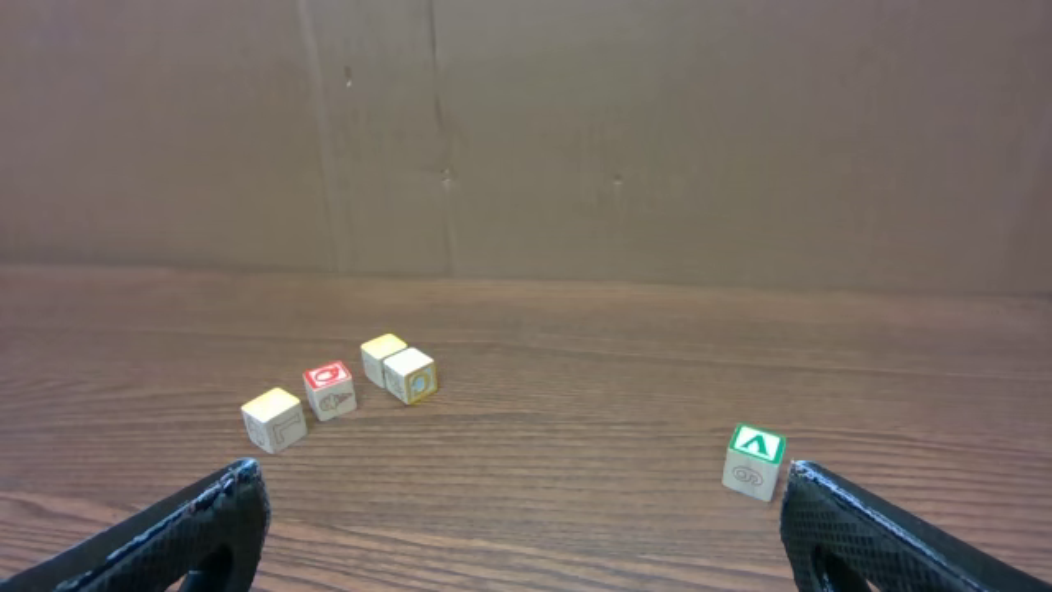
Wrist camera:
<question>To push the picture cube at (411, 375) toward the block at (750, 467), should I put my hand on the right or left side of the picture cube at (411, 375), as seen from the camera?</question>
<answer>left</answer>
<question>To move the red-faced cube at (326, 380) to the centre of the picture, should it be slid right or left?</question>
<answer>right</answer>
<question>From the camera's view, which of left or right makes the statement 'the red-faced cube at (326, 380) lies to the ___ of the block at (750, 467)' true?</question>
<answer>left</answer>
